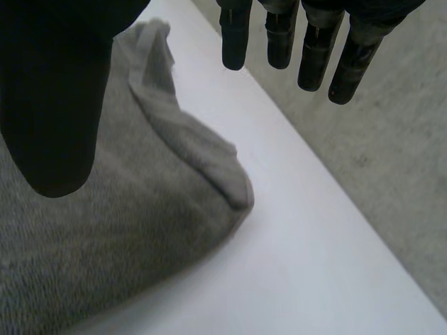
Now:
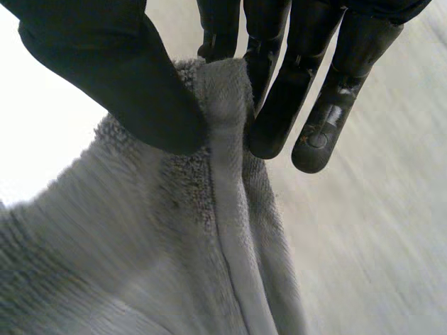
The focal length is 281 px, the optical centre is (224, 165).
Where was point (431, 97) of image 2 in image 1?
out of view
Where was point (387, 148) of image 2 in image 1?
out of view
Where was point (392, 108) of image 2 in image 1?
out of view
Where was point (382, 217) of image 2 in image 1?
out of view
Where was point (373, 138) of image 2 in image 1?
out of view
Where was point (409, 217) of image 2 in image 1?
out of view
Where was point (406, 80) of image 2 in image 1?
out of view
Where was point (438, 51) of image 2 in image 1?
out of view
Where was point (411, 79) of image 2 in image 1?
out of view
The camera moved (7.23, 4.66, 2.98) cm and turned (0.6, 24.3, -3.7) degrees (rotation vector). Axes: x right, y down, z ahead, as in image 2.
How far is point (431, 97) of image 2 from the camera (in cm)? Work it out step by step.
Match in image 1: out of view, so can't triangulate
Depth ≈ 51.3 cm
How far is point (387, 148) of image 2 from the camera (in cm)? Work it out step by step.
Match in image 1: out of view, so can't triangulate
Depth ≈ 53.8 cm
